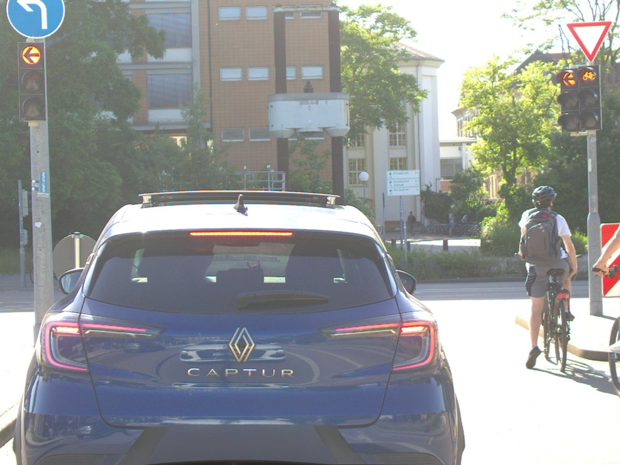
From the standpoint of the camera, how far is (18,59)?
51.3 meters

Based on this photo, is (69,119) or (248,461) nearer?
(248,461)

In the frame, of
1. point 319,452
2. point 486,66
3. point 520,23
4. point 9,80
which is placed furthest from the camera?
point 486,66

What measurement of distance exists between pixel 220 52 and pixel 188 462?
75.5 meters

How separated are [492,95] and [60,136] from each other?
3409 centimetres

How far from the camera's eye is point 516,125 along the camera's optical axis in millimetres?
76091

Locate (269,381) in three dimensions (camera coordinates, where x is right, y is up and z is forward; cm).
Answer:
(-15, -54, 486)

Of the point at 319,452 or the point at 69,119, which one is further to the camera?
the point at 69,119

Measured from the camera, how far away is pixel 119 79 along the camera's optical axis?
54.7 m

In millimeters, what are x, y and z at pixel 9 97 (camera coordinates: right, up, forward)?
(-12003, 5350, 52756)

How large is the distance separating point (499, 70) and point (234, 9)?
16229 mm

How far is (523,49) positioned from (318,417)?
219ft

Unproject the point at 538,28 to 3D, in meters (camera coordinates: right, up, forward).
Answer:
(12.05, 10.75, 70.39)

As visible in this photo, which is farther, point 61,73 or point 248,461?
point 61,73

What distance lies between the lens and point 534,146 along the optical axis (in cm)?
7769

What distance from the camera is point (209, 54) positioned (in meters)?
79.2

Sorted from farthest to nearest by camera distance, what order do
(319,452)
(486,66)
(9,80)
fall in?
(486,66)
(9,80)
(319,452)

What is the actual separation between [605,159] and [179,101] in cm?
4414

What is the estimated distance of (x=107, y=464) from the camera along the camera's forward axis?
15.9 ft

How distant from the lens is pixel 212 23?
79204mm

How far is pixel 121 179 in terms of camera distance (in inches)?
2114

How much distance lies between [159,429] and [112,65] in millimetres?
50737

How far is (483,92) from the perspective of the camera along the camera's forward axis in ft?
257
